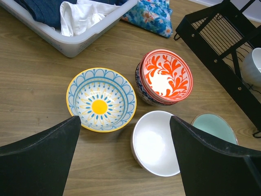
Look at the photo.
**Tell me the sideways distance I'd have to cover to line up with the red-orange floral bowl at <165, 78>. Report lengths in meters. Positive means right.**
0.083

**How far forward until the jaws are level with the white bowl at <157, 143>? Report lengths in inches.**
2.5

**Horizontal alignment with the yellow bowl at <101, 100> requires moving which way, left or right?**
left

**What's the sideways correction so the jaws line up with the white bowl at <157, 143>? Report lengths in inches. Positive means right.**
2.4

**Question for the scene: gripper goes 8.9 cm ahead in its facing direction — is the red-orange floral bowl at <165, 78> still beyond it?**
Yes.

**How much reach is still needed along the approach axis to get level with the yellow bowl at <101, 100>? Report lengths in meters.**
0.125

